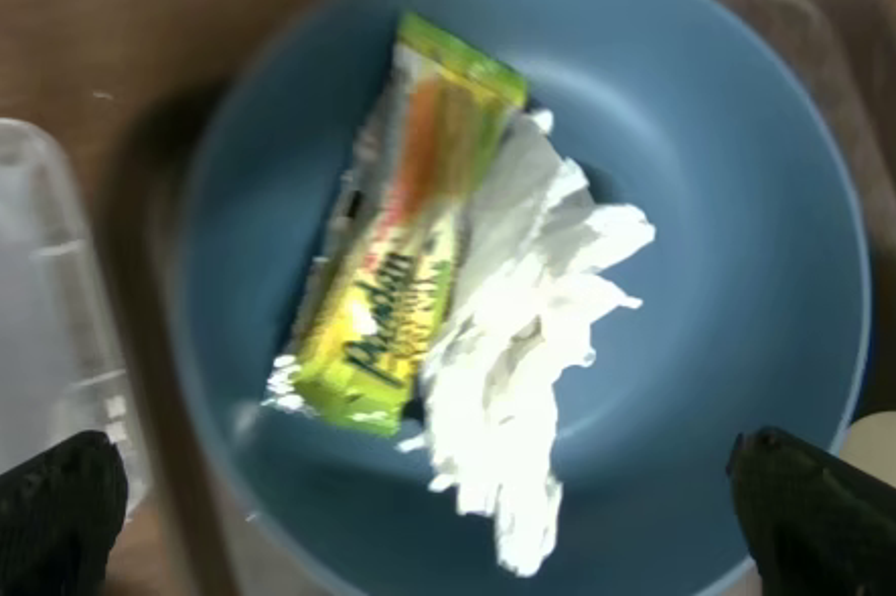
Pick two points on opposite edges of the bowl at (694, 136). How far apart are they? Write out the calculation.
Real size ≈ 19.7 cm
Edges: (181, 265), (866, 265)
Apparent size = 866 - 181 = 685 px
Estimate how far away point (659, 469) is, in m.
0.22
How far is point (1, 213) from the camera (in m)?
0.21
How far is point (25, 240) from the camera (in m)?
0.22
